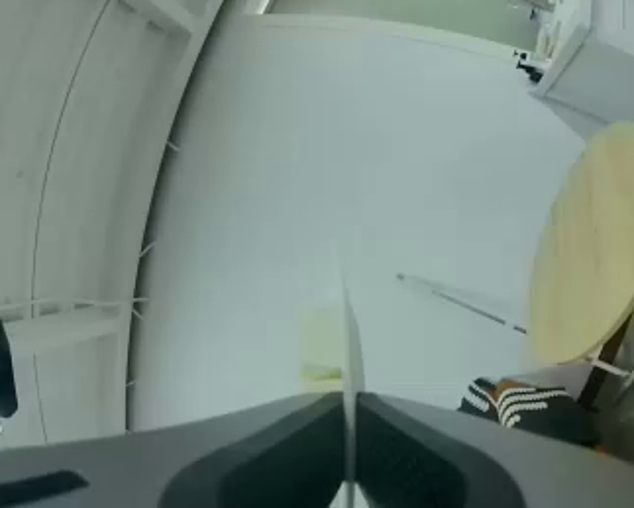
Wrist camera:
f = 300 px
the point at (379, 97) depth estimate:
1.27 m
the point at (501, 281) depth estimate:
1.12 m
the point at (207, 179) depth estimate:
1.64 m
